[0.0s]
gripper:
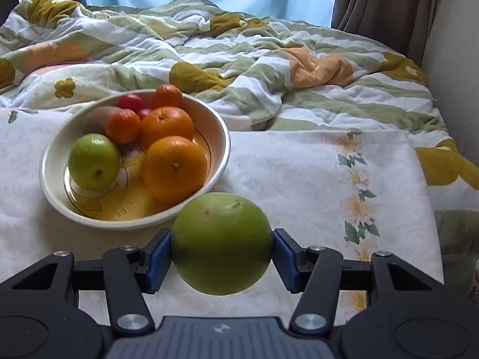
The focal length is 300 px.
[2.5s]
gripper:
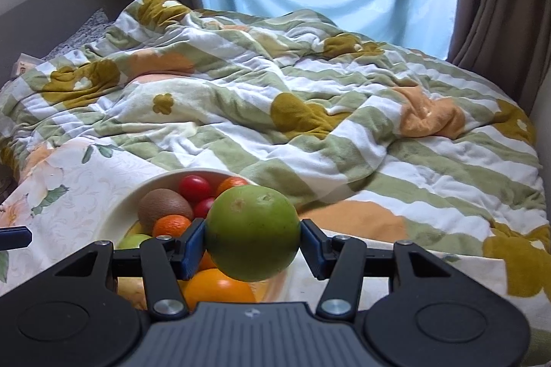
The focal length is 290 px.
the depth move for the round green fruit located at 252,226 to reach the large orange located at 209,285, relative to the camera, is farther
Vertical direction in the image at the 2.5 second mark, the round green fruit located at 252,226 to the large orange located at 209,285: down.
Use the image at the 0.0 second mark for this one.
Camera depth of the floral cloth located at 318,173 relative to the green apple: farther.
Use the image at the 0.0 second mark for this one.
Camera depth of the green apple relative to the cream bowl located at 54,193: closer.
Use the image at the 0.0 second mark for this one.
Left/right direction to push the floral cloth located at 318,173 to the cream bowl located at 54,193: left.
